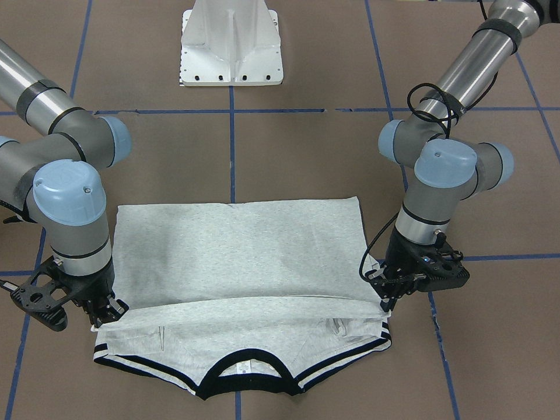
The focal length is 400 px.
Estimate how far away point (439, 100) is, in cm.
71.8
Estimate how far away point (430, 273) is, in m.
0.590
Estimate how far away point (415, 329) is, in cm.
79.8
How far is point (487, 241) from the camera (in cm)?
88.4
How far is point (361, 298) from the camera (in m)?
0.781
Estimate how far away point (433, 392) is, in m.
0.746
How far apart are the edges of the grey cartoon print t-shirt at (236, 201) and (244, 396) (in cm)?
38.6
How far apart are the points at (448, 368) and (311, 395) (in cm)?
26.8
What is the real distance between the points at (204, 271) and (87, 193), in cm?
38.6
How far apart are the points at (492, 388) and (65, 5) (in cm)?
138.8
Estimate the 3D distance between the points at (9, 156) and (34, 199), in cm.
7.8
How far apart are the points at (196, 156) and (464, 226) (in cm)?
62.6
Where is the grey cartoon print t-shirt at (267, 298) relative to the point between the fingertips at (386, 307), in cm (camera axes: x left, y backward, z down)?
22.6, 0.3, -1.7
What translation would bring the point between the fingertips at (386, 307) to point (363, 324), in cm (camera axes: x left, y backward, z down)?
4.3, -0.7, 3.3
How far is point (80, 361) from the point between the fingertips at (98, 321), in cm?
10.4
